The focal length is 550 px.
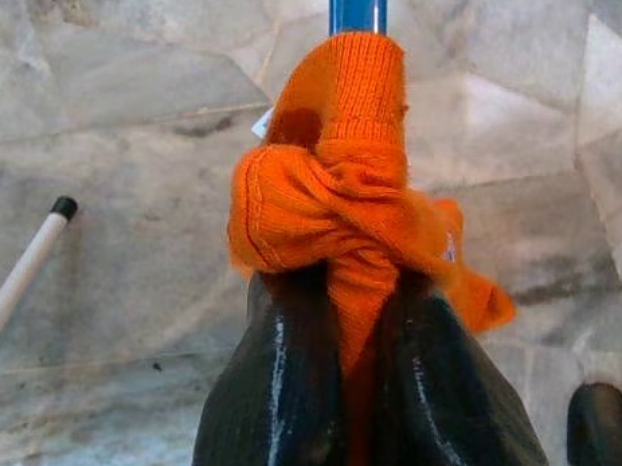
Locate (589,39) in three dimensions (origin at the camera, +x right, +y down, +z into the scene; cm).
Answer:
(35.5, -24.7, 68.9)

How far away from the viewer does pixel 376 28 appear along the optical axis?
10.4cm

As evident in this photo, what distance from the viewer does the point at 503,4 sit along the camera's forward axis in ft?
2.297

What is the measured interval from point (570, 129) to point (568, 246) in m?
0.148

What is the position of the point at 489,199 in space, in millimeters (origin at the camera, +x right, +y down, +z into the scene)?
(217, -41, 660)

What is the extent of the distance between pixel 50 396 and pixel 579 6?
0.823 metres

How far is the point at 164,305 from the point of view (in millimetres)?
651

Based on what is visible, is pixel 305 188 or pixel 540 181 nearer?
pixel 305 188

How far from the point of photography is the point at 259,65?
696 millimetres

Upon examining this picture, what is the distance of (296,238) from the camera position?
78mm

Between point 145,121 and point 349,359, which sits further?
point 145,121

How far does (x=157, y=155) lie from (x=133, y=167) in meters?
0.034

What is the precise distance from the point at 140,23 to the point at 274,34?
18.1cm

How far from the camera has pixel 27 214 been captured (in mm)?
677

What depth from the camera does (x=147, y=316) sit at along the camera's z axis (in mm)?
649

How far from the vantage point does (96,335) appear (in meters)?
0.648

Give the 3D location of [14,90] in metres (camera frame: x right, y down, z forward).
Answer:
(-0.393, -0.188, 0.707)

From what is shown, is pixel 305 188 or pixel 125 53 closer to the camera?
pixel 305 188

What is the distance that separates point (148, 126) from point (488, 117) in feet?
1.412

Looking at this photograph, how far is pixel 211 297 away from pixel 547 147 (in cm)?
45.3

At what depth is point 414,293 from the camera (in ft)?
0.246
